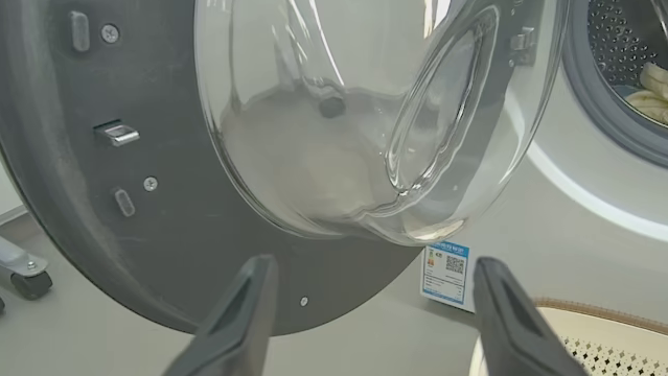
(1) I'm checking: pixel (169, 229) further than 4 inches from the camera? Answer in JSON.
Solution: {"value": true}
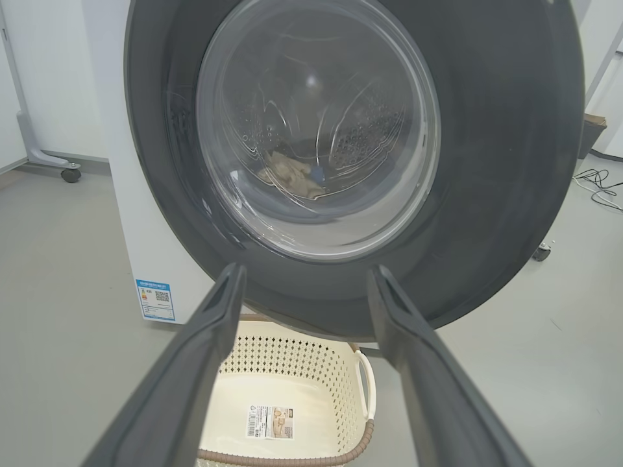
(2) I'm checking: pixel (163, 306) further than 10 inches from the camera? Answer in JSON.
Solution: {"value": true}
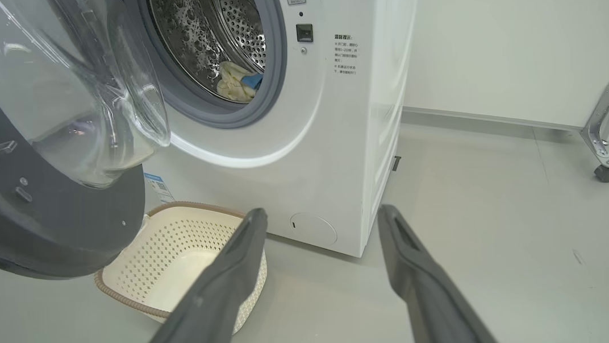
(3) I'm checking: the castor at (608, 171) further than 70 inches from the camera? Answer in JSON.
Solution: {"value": false}
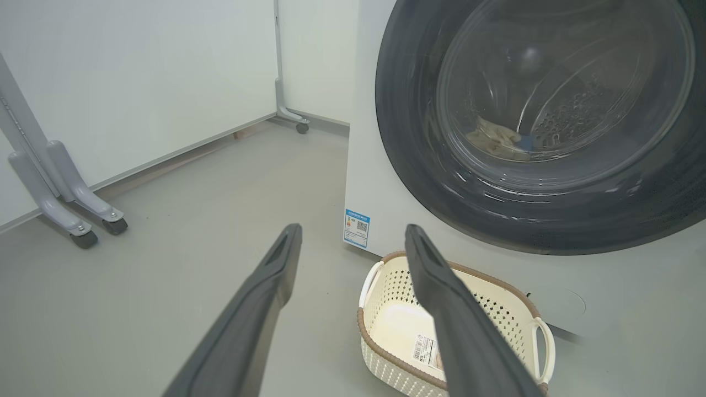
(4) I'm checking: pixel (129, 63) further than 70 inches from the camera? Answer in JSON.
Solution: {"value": false}
